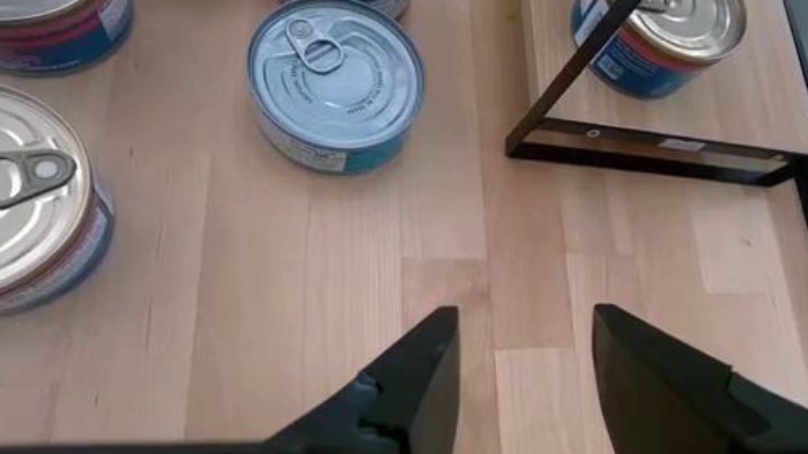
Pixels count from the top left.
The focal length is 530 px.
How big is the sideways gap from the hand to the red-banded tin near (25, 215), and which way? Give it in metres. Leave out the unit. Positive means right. -0.176
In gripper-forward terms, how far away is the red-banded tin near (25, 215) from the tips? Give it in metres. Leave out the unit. 0.087
